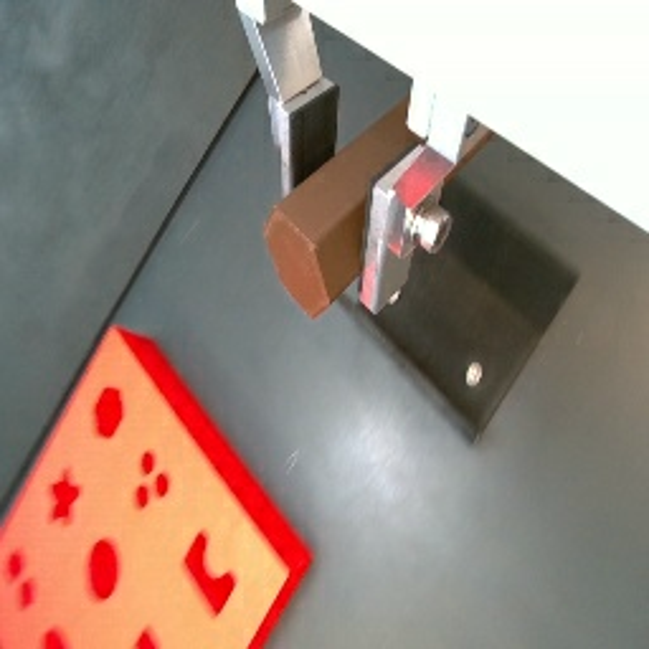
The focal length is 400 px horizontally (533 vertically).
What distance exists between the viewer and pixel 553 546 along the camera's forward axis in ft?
0.85

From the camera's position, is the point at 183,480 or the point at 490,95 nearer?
the point at 490,95

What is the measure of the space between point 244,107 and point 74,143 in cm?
16.3

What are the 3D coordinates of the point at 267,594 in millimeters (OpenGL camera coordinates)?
(-34, -137, -270)

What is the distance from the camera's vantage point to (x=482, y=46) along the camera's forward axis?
71mm

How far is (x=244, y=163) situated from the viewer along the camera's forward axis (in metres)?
0.40

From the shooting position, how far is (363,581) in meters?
0.30

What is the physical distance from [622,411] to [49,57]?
1.640 feet

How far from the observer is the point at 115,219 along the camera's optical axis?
39.8cm

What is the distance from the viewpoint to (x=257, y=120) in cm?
40.0

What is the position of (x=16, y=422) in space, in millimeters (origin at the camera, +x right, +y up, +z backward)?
(-320, -76, -419)

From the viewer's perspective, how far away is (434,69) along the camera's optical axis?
0.08 metres

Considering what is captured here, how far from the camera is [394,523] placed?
296 mm

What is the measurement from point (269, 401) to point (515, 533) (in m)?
0.20

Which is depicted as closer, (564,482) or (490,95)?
(490,95)

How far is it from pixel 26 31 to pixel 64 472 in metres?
0.29

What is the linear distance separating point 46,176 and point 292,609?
0.37 metres

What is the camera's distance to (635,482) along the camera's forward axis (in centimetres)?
24.9

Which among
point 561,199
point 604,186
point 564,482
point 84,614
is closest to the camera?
point 604,186

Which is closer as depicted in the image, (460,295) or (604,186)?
(604,186)

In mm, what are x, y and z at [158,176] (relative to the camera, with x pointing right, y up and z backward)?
(-160, 115, -400)

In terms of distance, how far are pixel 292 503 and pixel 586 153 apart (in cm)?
29.8

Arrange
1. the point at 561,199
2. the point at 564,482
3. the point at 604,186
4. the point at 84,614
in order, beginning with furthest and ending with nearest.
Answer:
the point at 84,614
the point at 561,199
the point at 564,482
the point at 604,186
